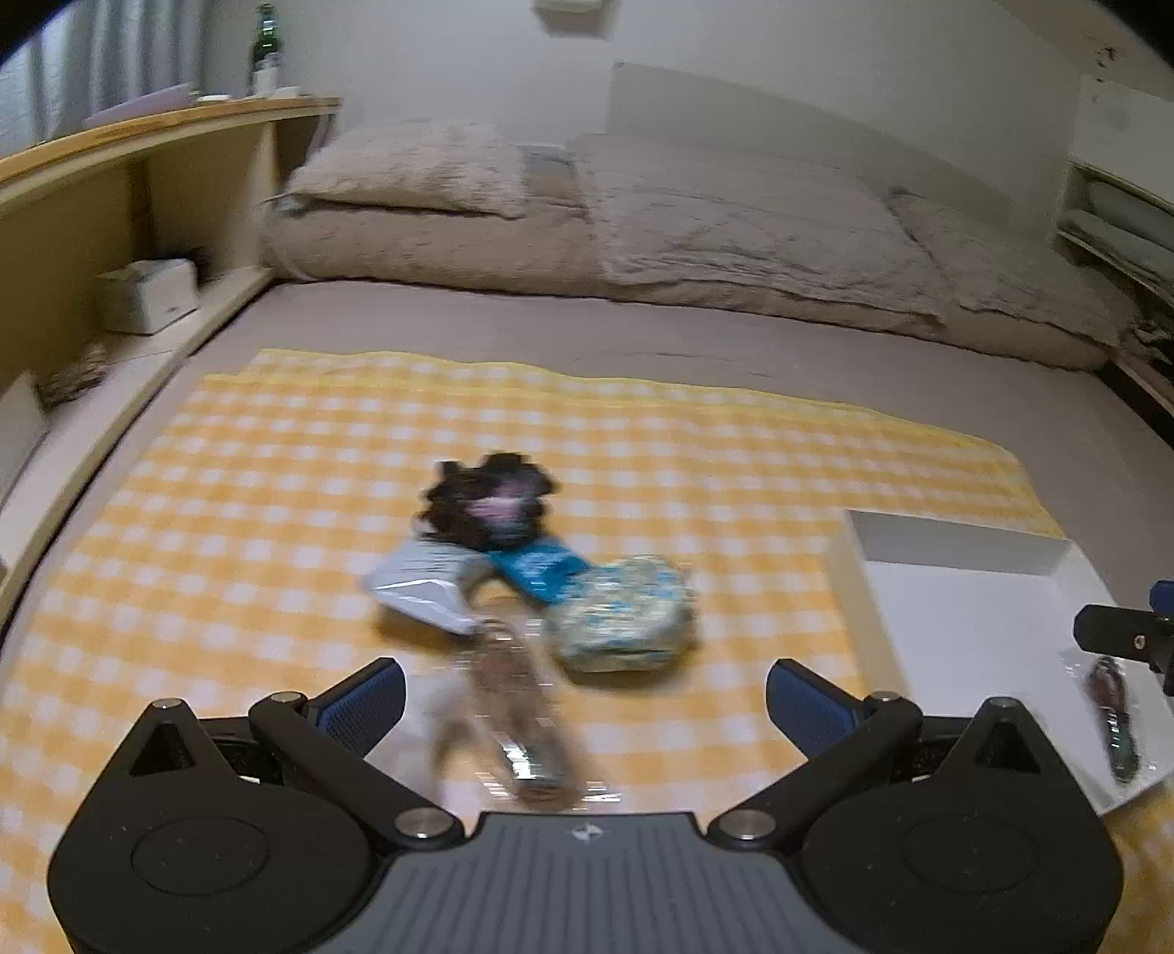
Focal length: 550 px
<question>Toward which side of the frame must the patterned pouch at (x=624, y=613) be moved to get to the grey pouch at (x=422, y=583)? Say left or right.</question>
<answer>left</answer>
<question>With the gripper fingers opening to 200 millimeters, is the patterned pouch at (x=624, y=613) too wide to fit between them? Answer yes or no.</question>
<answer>no</answer>
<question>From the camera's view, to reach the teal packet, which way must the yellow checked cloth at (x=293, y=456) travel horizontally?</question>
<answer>right</answer>
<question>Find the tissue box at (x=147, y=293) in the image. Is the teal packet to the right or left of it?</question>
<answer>right</answer>
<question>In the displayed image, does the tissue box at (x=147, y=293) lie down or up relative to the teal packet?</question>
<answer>up</answer>
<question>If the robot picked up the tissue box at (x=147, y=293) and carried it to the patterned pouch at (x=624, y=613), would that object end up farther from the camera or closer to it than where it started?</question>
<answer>closer</answer>
